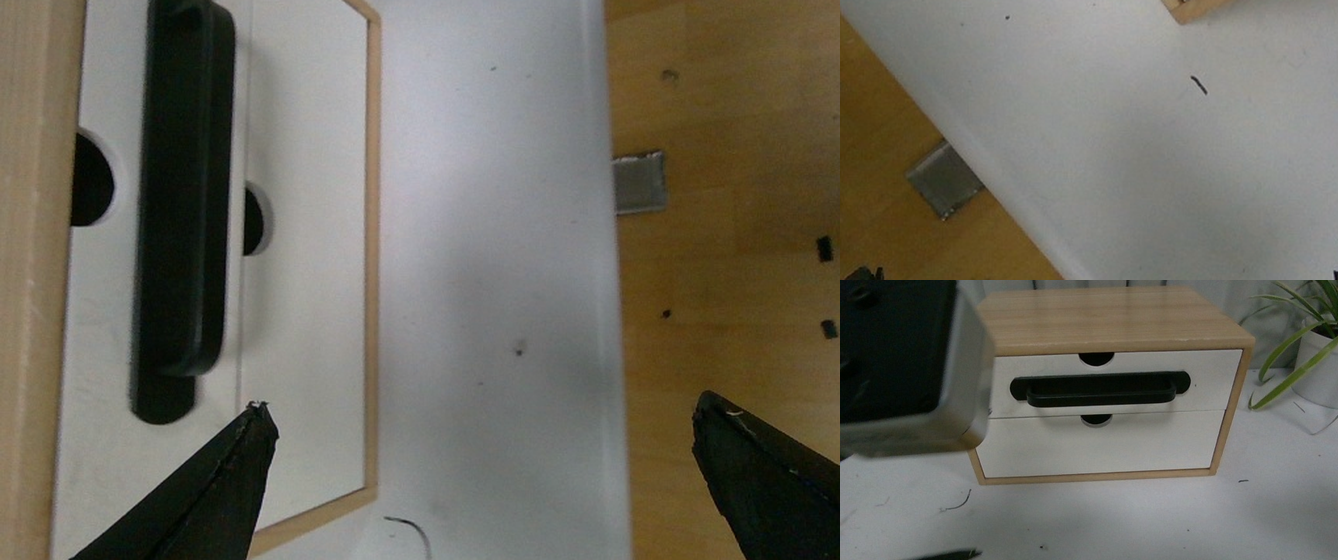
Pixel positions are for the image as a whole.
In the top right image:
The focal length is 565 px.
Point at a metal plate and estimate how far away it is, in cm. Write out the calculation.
Position in the image: (944, 181)
Edge pixels: (925, 158), (963, 204)
Size in pixels = sqrt((963 - 925)**2 + (204 - 158)**2) = 60 px
True size ~ 10.7 cm
Depth = focal length * true size / size in pixels = 565 * 10.7 / 60 = 100.8 cm
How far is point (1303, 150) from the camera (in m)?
0.38
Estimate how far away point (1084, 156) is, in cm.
32.1
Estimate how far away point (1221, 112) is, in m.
0.36
